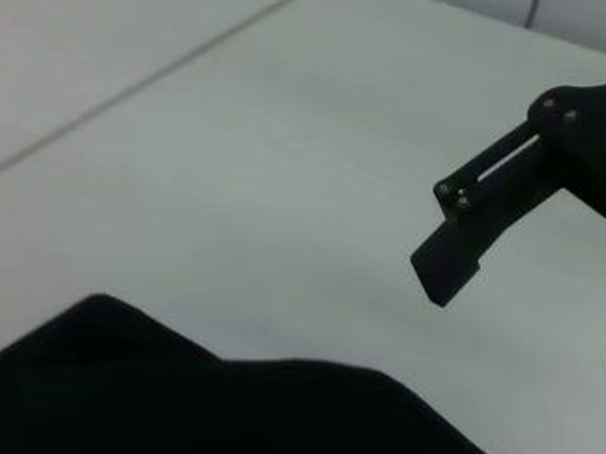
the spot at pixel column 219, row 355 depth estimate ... 44.0 centimeters
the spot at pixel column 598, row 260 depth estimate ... 56.6 centimeters
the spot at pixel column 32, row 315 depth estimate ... 43.8 centimeters
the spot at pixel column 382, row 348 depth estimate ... 46.4 centimeters
